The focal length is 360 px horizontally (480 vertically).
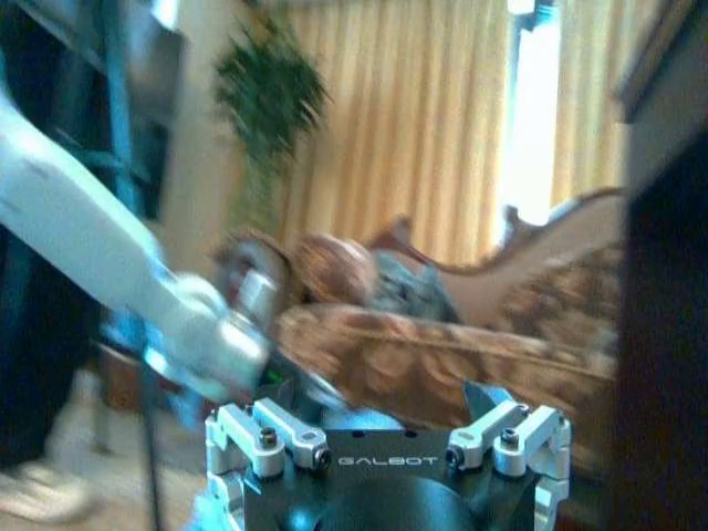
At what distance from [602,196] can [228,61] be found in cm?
226.4

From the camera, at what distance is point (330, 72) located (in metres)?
2.995

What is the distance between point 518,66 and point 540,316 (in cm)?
168.9

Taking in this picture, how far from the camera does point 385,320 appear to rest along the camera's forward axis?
3.497 feet

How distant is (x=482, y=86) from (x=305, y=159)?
1431mm

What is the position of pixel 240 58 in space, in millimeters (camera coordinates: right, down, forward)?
(-754, -1037, 2314)

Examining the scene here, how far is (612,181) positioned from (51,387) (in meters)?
2.800

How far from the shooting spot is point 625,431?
0.564 metres

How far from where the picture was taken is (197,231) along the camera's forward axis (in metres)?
2.843

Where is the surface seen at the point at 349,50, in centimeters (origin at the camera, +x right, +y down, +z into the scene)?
(-7.0, -137.3, 296.1)

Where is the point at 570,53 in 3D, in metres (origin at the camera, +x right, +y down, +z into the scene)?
(1.447, -1.116, 2.432)

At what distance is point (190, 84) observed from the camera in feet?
8.857

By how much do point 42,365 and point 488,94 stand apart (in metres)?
2.651

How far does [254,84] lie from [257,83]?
15mm

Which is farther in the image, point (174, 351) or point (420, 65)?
point (420, 65)

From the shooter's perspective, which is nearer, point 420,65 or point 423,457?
point 423,457

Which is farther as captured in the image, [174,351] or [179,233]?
[179,233]

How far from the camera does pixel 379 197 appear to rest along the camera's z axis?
2.818 m

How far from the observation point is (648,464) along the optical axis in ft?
1.788

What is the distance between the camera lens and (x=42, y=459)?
89.1cm

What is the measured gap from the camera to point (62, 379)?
908mm

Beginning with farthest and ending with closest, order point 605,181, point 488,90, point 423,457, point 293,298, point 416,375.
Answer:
1. point 488,90
2. point 605,181
3. point 293,298
4. point 416,375
5. point 423,457

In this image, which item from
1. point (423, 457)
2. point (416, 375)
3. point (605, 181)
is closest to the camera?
point (423, 457)
